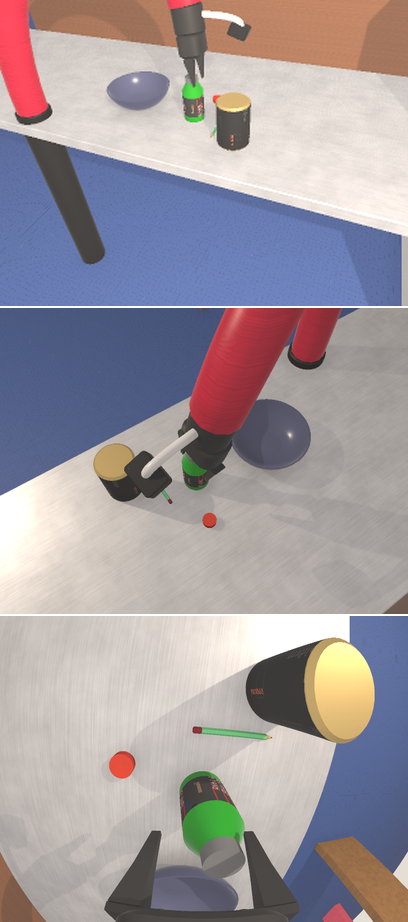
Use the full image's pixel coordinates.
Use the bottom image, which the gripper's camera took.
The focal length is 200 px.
Estimate how far pixel (67, 852) lies from the cap at (122, 764) in the physical scene. Use millimetres.
187 millimetres
Estimate how far the bottle at (211, 824) lies from the bowl at (192, 890) in the physical scene. Use millimetres.
221 millimetres
Estimate how far the can at (314, 690) lies from pixel (203, 741) in the physical scene. Use millimetres.
132 millimetres
Estimate how far pixel (248, 675) lies from the pencil at (230, 733) in the physical scene. Use millimetres.
64 millimetres
Estimate how far pixel (181, 714) lies from pixel (236, 727) in the physical scene. Use millimetres.
60 millimetres
Estimate how far pixel (387, 702) lies from pixel (113, 818) in the physical scene. Use millimetres.
1709 millimetres
